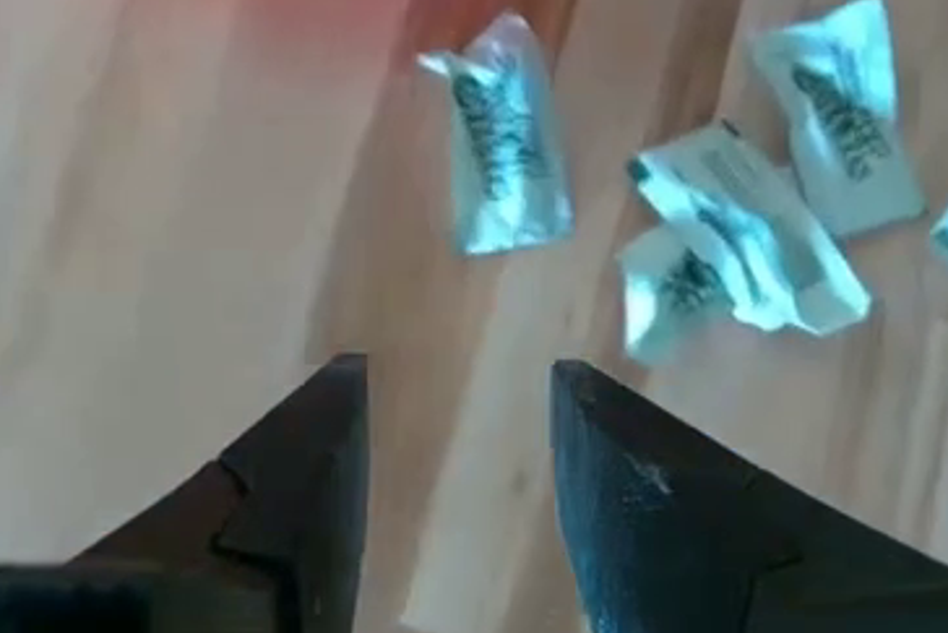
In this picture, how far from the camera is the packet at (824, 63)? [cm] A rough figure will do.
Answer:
Approximately 23 cm
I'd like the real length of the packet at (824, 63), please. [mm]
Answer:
Approximately 57 mm
